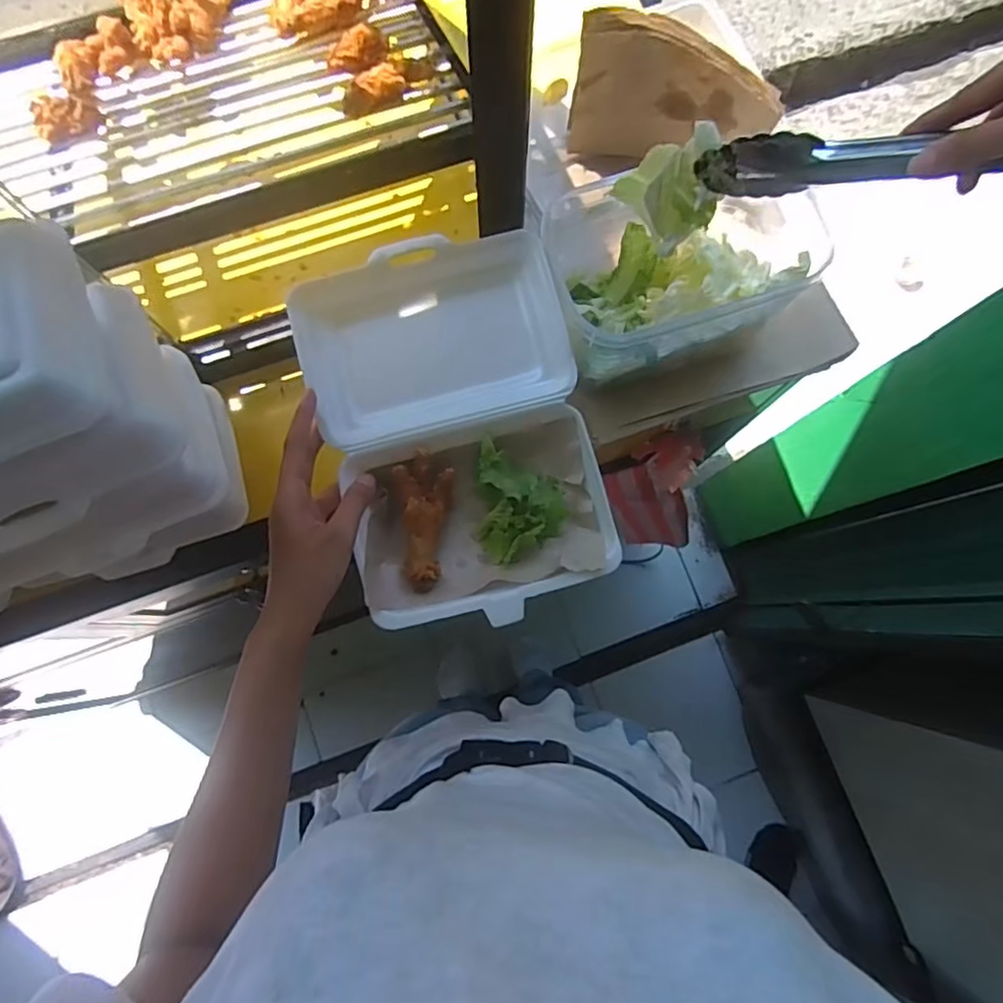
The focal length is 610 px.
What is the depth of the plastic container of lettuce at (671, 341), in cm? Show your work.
Opposite edges: (544, 248), (834, 248)
True span ≈ 24.5 cm
Span in the image = 834 − 544 = 290 px
Distance from the camera = focal length × true span ÷ span in the image = 610 × 24.5 ÷ 290 = 51.5 cm
